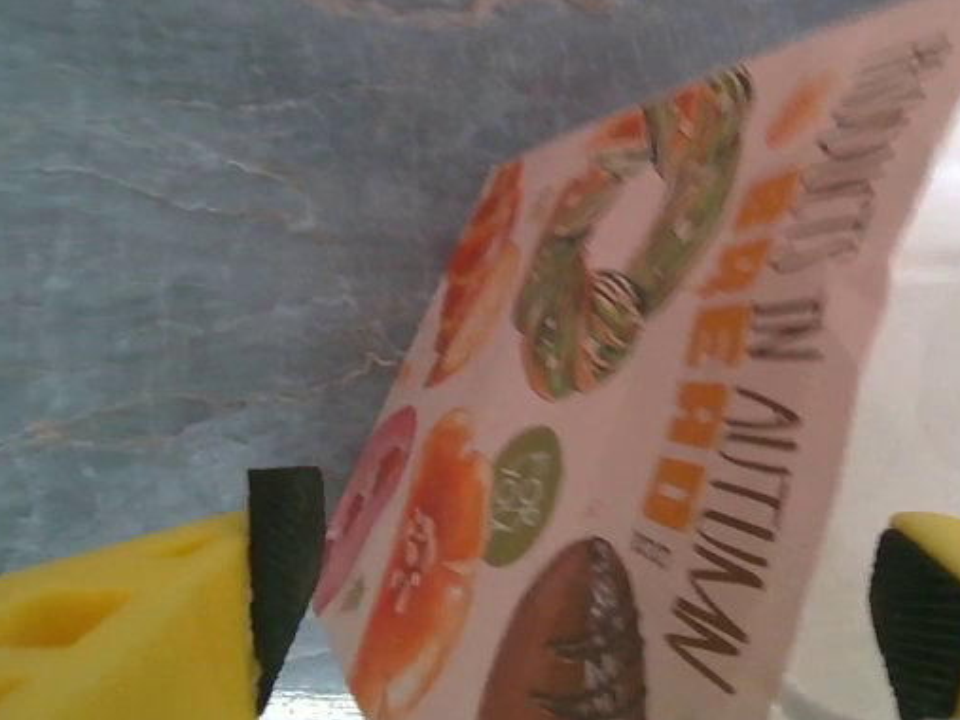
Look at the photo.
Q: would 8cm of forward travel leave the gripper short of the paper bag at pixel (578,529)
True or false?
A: false
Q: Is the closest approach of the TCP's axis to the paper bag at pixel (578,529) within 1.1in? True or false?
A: false
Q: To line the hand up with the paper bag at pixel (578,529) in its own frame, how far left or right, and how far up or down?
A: left by 0.2cm, down by 5.5cm
